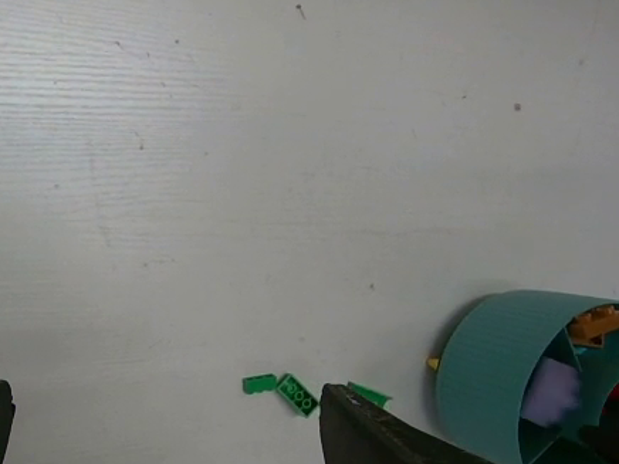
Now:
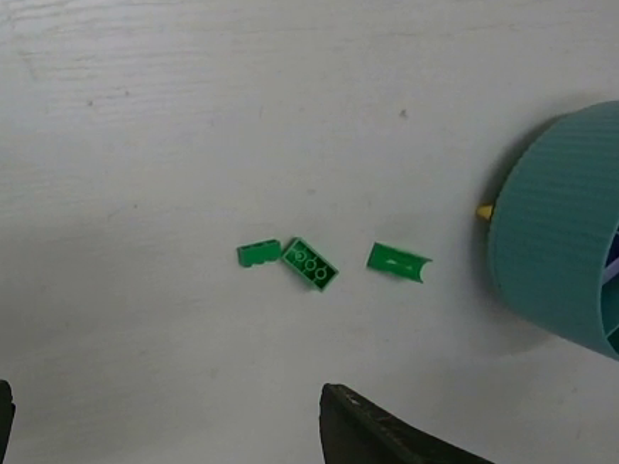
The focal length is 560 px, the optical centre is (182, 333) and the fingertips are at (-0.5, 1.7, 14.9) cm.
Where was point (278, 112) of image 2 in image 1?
[280, 280]
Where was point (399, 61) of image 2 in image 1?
[369, 250]
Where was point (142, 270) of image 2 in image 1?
[168, 390]
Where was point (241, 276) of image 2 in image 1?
[244, 401]
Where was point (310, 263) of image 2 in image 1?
[298, 394]
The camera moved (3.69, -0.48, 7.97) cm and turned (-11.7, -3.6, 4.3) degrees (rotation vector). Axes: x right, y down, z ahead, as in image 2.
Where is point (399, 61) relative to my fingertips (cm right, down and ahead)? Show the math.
Same point in image 1: (369, 250)
Lens distortion: too large to triangulate
Estimated depth ≈ 30.8 cm
Right of the camera ≈ 12.1 cm
Down from the camera ≈ -15.1 cm
From the fingertips = (right, down, depth) - fingertips = (12.1, -15.1, 30.8) - (-0.5, 1.7, 14.9) = (12.6, -16.8, 15.9) cm
Would closing now pinch that exact spot? no
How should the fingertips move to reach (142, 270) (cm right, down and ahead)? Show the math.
Same point in image 1: (168, 390)
Lens distortion: small
With the camera's turn undone = (168, 390) rotated by (11.7, 3.6, -4.3) degrees = (203, 275)
Shift in x = 203 - 142 = 61 px
Pixels from centre = 203 - 182 = 21 px
Depth = (focal length * move right - pixels from centre * move ahead) / shift = (560 * 3.69 - 21 * 7.97) / 61 = (2066.4 - 167.37) / 61 = 1899.03 / 61 = 31.1 cm
Right of the camera = (x - centre x) * depth / focal length = (142 - 182) * 31.1 / 560 = -2.2 cm
Down from the camera = (y - centre y) * depth / focal length = (270 - 333) * 31.1 / 560 = -3.5 cm
From the fingertips = (right, down, depth) - fingertips = (-2.2, -3.5, 31.1) - (-0.5, 1.7, 14.9) = (-1.7, -5.2, 16.2) cm
Would closing now pinch that exact spot? no
